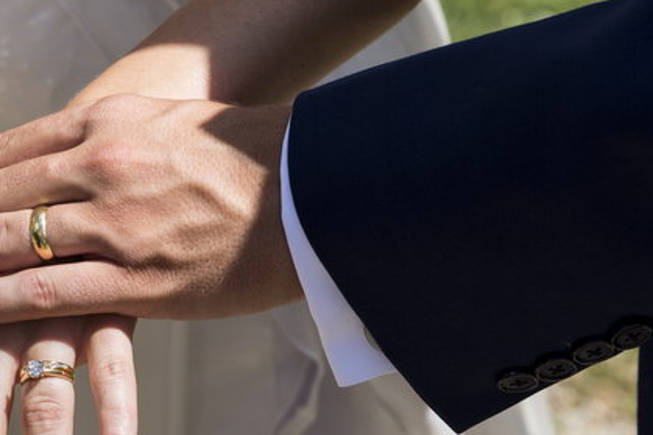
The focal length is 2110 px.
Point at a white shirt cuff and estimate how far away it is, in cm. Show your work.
Location: (328, 300)
Edges: (287, 128), (362, 381)
Size in the image = sqrt((362 - 287)^2 + (381 - 128)^2) = 264 px
Actual size: about 10.6 cm
Depth = focal length * actual size / size in the image = 2110 * 10.6 / 264 = 84.7 cm
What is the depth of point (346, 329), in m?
0.849
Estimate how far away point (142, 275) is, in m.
0.844
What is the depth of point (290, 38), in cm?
95.0
